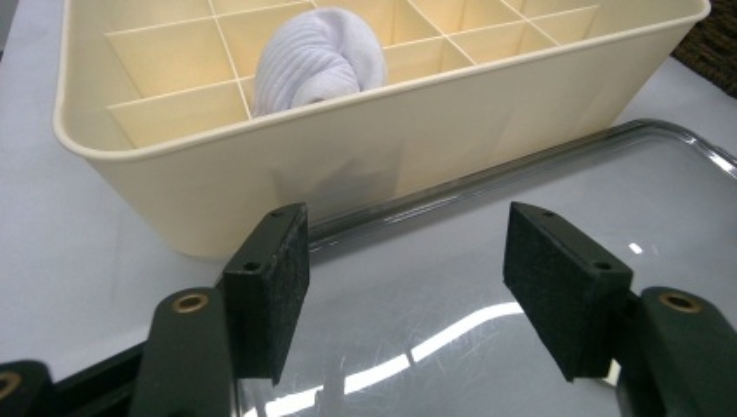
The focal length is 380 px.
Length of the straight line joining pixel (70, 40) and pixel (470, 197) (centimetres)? The distance is about 19.0 cm.
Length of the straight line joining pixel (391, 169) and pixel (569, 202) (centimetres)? The distance is about 10.4 cm.
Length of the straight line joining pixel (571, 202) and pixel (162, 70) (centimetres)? The distance is about 24.4 cm.
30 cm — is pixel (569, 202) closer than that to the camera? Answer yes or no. yes
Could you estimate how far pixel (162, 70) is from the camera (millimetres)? Estimated at 219 mm.
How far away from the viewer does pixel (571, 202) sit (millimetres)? Estimated at 205 mm.
